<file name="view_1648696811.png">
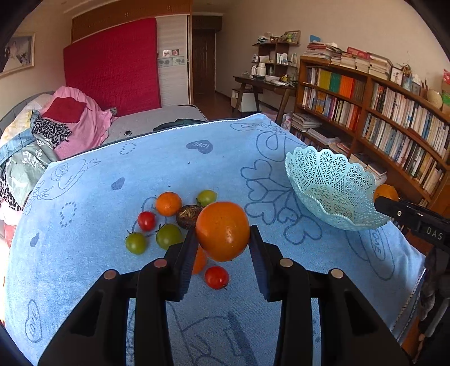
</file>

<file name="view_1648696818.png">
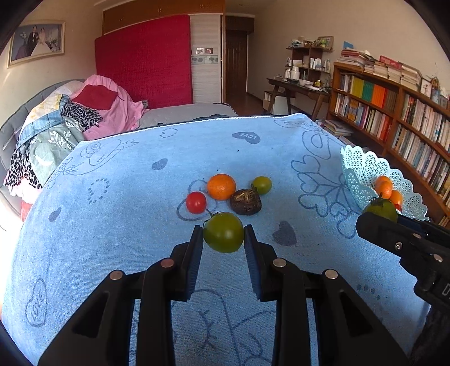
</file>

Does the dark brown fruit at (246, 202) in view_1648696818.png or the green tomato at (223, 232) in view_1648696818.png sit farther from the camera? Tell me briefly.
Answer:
It's the dark brown fruit.
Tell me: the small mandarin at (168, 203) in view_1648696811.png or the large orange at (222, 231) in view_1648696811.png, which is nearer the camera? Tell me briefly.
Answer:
The large orange is the nearer one.
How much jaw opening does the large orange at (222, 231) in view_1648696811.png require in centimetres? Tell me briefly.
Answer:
3.5cm
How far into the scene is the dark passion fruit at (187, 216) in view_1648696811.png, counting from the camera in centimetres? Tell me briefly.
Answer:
Roughly 23.2cm.
